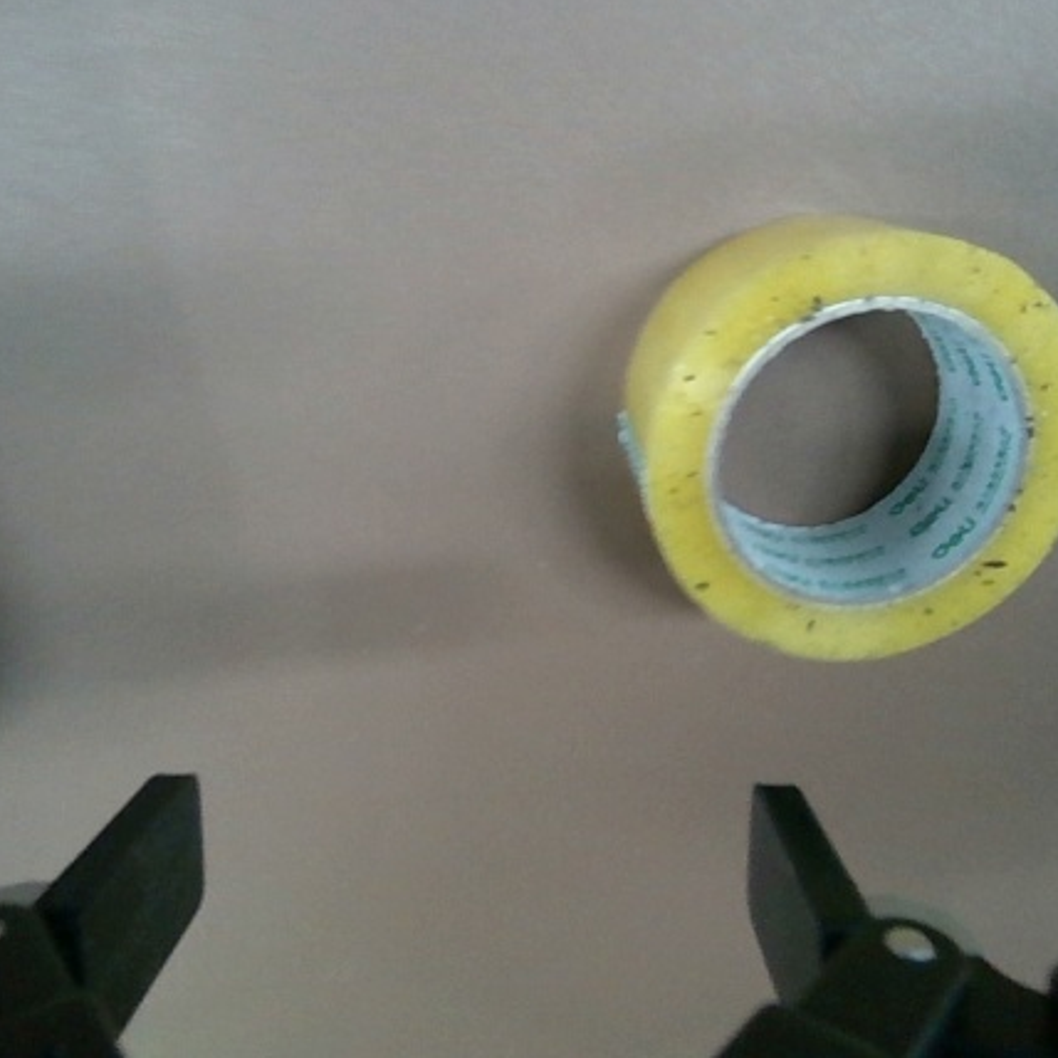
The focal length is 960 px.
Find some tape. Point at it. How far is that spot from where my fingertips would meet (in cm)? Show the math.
Where the fingertips would meet: pixel (476, 837), depth ≈ 16.4 cm
Tape: pixel (883, 582), depth ≈ 25.2 cm
Forward = object depth - fingertip depth = 25.2 - 16.4 = 8.8 cm
Right of the fingertips ≈ 10.2 cm
Down from the fingertips ≈ -3.4 cm
Straight-line distance = sqrt(forward^2 + right^2 + down^2) = sqrt(8.8^2 + 10.2^2 + (-3.4)^2) = 13.9 cm
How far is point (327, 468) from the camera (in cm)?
27.8
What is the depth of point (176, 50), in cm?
24.0
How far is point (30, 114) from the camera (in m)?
0.24
